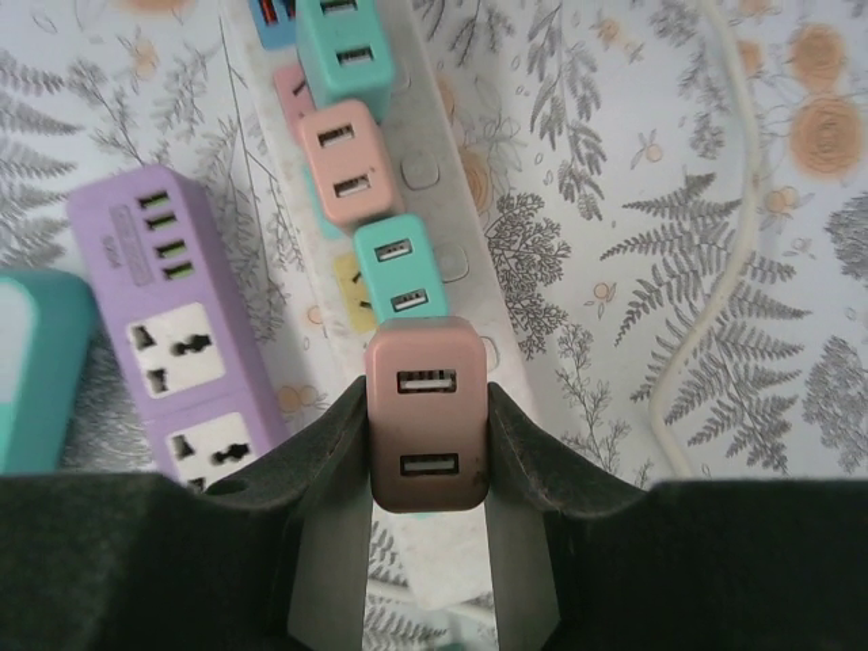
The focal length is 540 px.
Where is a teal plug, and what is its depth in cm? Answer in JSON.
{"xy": [399, 270], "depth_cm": 18.4}
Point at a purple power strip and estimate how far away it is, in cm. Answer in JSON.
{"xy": [170, 301], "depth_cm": 22.4}
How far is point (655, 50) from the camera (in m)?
0.263
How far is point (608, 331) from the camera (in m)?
0.266
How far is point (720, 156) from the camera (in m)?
0.266
